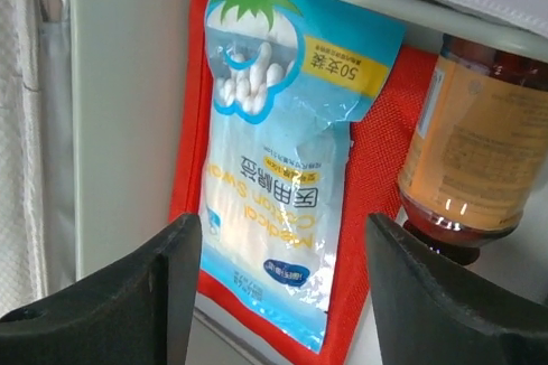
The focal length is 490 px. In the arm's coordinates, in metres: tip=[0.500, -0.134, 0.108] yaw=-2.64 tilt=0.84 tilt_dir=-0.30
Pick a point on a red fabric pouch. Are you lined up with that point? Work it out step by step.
Red fabric pouch: at (382, 132)
Spot straight below the gripper: (378, 169)
Gap right in the image ~ 0.002 m
Gap up in the image ~ 0.016 m
Image right, in the arm's axes = (cos(yaw), sin(yaw)) = (cos(-2.64), sin(-2.64)) = (-0.877, -0.481)
Image up, in the arm's axes = (-sin(yaw), cos(yaw)) = (0.481, -0.877)
Move = gap right * image right + gap up * image up = 0.002 * (-0.877, -0.481) + 0.016 * (0.481, -0.877) = (0.006, -0.015) m
Goal = tip + move = (0.500, -0.134) + (0.006, -0.015) = (0.506, -0.149) m
Length of the move = sqrt(0.006**2 + (-0.015)**2) = 0.016 m
Lined up (within 0.02 m)? 0.016 < 0.02, so yes
